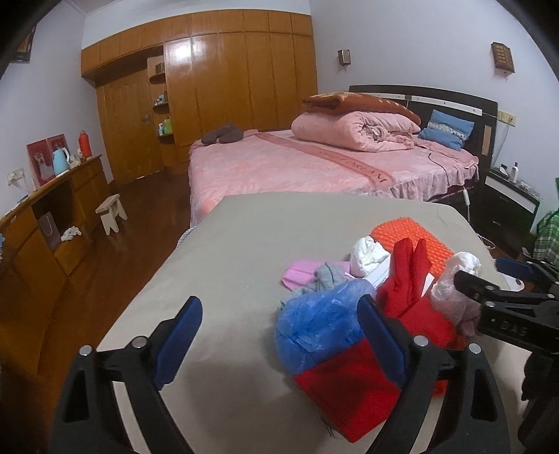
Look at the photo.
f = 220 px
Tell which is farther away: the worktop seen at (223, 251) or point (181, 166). point (181, 166)
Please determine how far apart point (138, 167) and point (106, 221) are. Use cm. 193.0
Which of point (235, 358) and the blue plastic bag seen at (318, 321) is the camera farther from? point (235, 358)
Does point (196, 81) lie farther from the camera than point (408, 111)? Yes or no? Yes
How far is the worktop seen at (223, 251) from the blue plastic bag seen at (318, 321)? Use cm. 21.4
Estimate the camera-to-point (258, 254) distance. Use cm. 29.6
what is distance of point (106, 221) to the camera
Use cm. 136.1
